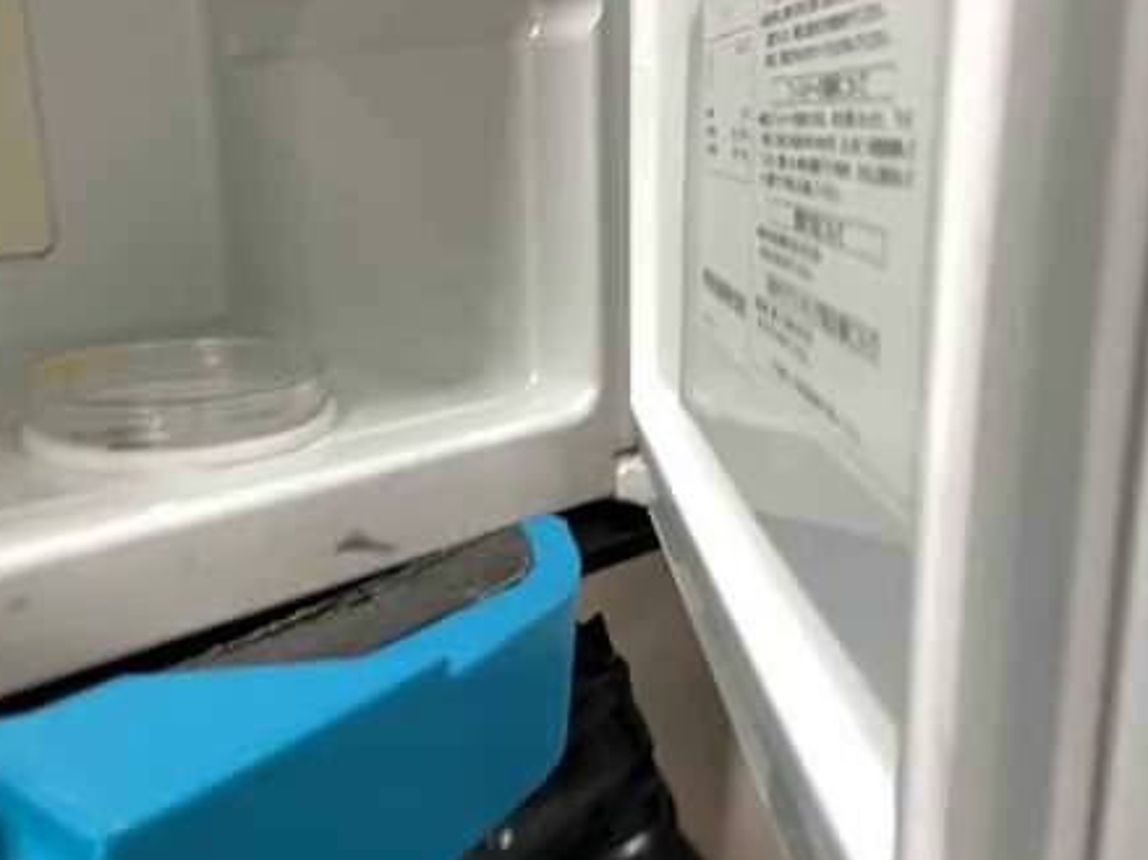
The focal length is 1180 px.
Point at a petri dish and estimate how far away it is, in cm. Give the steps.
Location: (79, 403)
Edge pixels: (25, 417), (328, 390)
Apparent size = √((328 - 25)² + (417 - 390)²) = 304 px
Real size ≈ 8.5 cm
Distance = focal length · real size / apparent size = 1180 · 8.5 / 304 = 33.0 cm
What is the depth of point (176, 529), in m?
0.287
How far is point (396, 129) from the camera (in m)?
0.430
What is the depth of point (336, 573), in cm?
31.6
